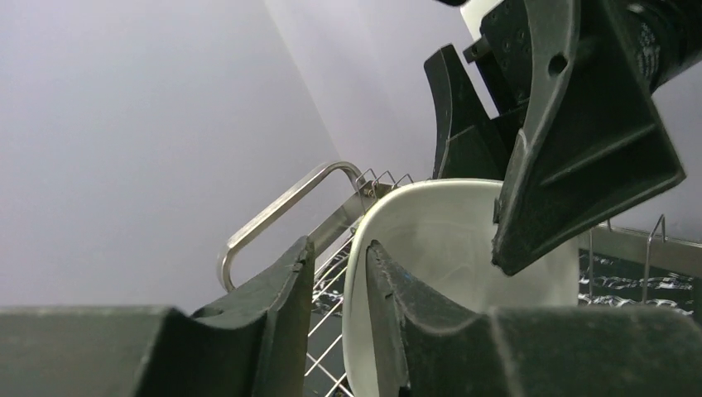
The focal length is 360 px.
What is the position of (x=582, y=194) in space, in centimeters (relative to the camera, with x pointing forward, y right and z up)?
(14.4, 9.7, 0.3)

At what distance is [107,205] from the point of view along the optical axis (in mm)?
627

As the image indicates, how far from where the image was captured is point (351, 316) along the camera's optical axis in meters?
0.15

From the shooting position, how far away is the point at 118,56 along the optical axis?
63.4 cm

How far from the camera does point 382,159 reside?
36.06 inches

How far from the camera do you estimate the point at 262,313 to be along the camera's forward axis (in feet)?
0.23

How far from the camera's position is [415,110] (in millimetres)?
765

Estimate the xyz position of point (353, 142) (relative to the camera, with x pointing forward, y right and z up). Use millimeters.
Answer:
(940, 22, 155)

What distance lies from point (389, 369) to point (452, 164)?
145mm

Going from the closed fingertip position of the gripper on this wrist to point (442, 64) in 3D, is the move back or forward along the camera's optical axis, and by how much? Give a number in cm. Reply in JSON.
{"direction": "forward", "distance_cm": 5.5}

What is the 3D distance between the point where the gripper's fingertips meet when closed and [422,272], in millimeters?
49

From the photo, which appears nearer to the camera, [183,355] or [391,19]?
[183,355]

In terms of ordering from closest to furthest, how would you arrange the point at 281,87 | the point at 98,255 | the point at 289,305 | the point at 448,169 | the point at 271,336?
the point at 271,336, the point at 289,305, the point at 448,169, the point at 98,255, the point at 281,87

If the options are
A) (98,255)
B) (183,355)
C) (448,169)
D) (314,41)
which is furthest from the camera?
(314,41)

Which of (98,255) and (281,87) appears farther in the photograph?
(281,87)

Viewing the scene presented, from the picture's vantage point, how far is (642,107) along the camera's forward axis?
13.7 cm

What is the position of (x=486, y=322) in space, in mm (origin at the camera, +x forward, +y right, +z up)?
(33, 13, -11)

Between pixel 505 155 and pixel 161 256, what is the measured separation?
0.67m

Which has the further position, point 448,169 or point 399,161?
point 399,161

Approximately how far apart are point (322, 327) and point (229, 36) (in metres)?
0.65

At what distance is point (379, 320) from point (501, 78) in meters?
0.18

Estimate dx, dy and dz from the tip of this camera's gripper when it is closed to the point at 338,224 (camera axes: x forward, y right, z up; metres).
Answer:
(0.268, -0.005, -0.009)

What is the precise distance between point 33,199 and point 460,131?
65.8 cm

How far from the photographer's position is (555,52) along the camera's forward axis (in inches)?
5.38

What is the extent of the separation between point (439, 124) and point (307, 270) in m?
0.14

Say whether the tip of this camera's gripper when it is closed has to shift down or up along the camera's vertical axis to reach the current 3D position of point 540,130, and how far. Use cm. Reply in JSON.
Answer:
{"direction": "up", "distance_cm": 4.5}

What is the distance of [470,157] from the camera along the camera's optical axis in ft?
0.66
